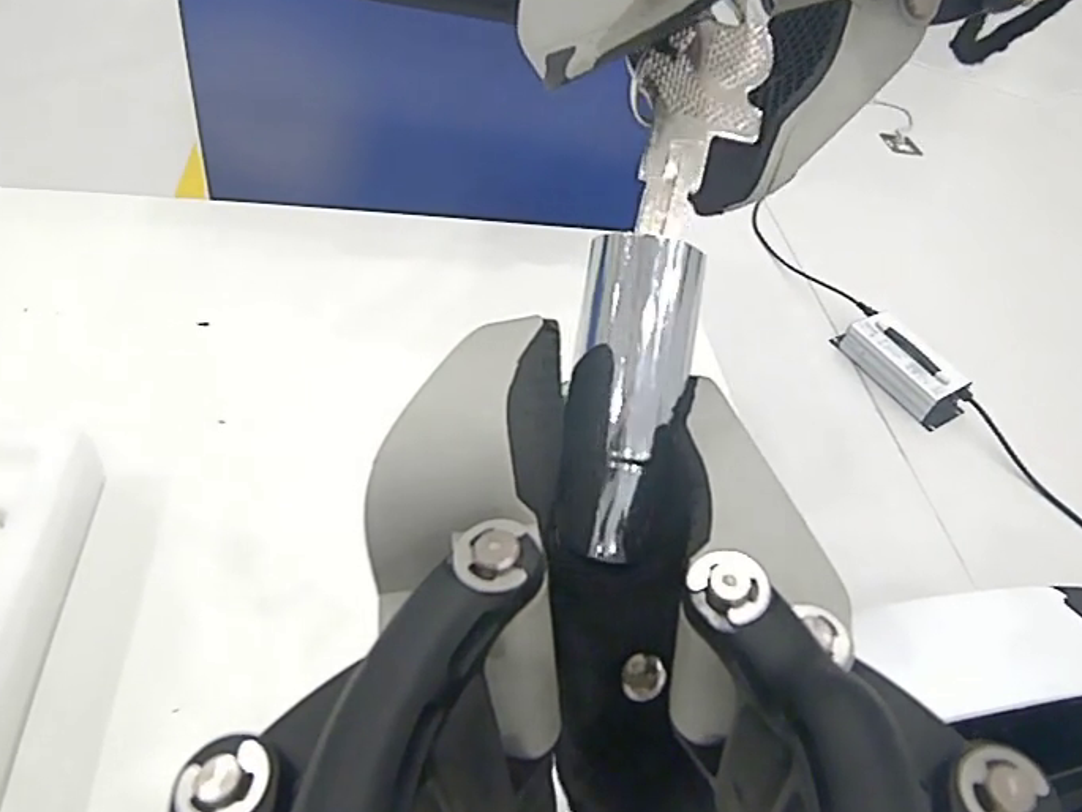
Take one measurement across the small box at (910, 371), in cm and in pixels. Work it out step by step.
Physical size ~ 28.8 cm
Edge pixels: (855, 323), (960, 416)
Size in the image = sqrt((960 - 855)**2 + (416 - 323)**2) = 140 px
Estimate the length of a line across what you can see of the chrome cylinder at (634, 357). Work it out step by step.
Physical size ~ 4.9 cm
Edge pixels: (609, 559), (650, 235)
Size in the image = sqrt((650 - 609)**2 + (559 - 235)**2) = 327 px
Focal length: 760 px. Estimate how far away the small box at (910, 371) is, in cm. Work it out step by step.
Depth = focal length * physical size / size in the image = 760 * 28.8 / 140 = 156.3 cm
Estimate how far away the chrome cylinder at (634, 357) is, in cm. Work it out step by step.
Depth = focal length * physical size / size in the image = 760 * 4.9 / 327 = 11.4 cm
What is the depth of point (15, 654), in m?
0.31
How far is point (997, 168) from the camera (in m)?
2.61
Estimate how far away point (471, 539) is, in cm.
8.7
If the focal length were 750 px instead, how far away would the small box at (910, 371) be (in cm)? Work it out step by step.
Depth = focal length * physical size / size in the image = 750 * 28.8 / 140 = 154.3 cm
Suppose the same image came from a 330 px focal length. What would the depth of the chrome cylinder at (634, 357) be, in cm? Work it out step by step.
Depth = focal length * physical size / size in the image = 330 * 4.9 / 327 = 4.9 cm
